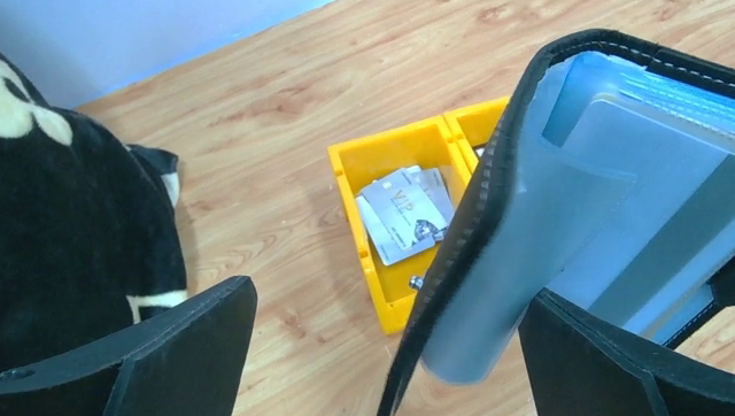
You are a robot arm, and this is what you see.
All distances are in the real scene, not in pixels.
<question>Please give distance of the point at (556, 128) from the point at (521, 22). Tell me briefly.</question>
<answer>They're about 61.4 cm apart.</answer>
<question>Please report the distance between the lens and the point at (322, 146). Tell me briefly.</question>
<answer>I'd estimate 58.8 cm.</answer>
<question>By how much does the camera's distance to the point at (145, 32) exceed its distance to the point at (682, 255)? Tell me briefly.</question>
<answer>By about 50.3 cm.</answer>
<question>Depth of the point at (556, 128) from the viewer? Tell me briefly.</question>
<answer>It's roughly 12.6 cm from the lens.</answer>
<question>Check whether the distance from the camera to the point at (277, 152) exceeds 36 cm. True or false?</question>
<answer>true</answer>
